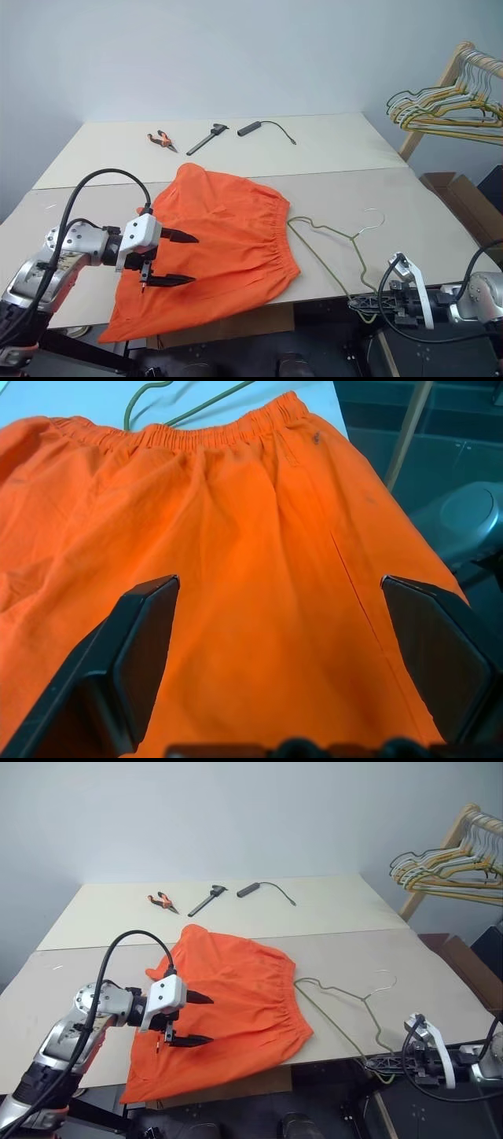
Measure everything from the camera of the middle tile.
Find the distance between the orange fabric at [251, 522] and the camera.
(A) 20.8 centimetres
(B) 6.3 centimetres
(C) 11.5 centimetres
(A)
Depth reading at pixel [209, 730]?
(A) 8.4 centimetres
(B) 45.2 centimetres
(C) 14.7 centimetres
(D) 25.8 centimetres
(C)
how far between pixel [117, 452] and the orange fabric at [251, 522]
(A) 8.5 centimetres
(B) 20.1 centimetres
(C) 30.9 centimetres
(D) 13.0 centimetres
(D)
